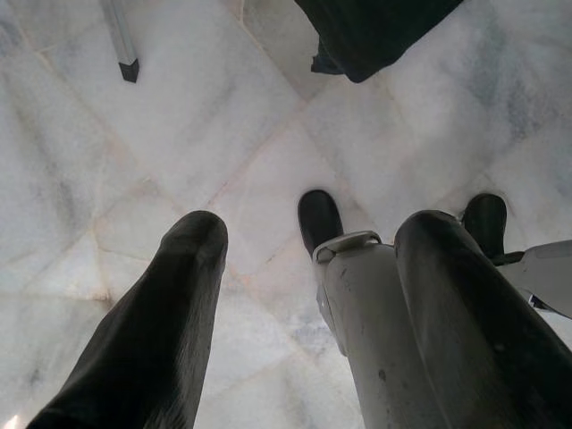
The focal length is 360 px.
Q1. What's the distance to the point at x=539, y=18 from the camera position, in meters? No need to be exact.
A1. 0.56

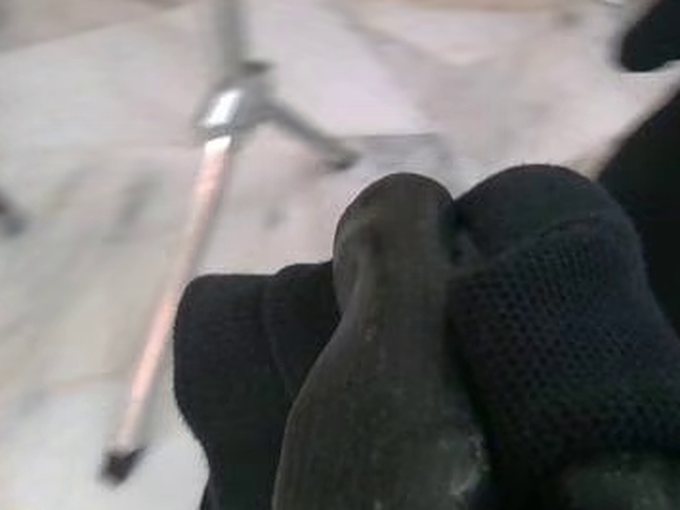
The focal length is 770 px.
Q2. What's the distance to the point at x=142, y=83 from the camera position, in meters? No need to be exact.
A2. 0.99

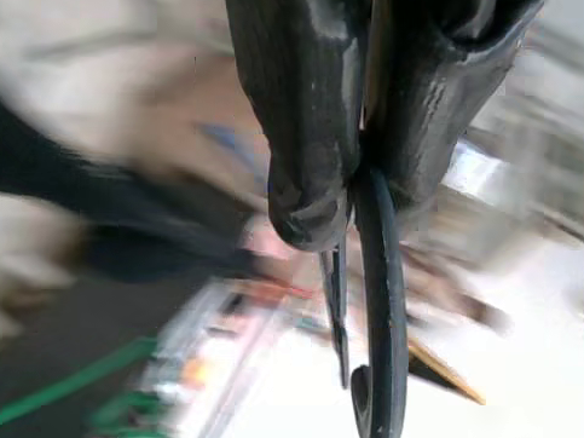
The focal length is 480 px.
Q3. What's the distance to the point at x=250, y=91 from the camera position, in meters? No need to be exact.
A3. 0.07

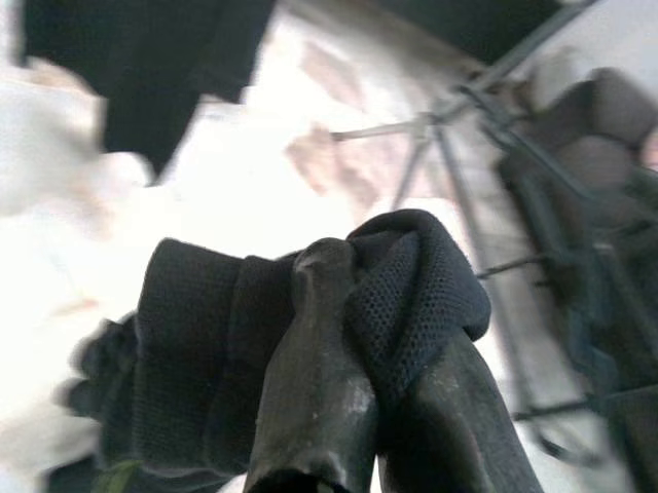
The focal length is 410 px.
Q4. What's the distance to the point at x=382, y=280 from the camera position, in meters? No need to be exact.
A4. 0.07

